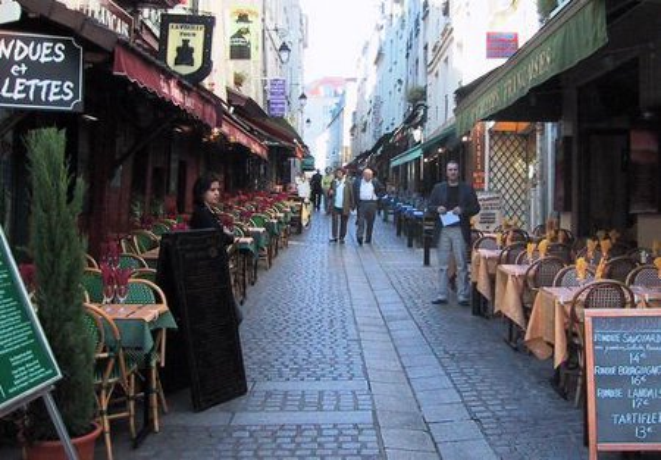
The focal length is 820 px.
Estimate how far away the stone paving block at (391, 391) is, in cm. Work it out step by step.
Opposite edges: (370, 389), (411, 391)
True size ~ 31.6 cm
Size in pixels = sqrt((411 - 370)**2 + (391 - 389)**2) = 41 px
Distance = focal length * true size / size in pixels = 820 * 31.6 / 41 = 632.0 cm
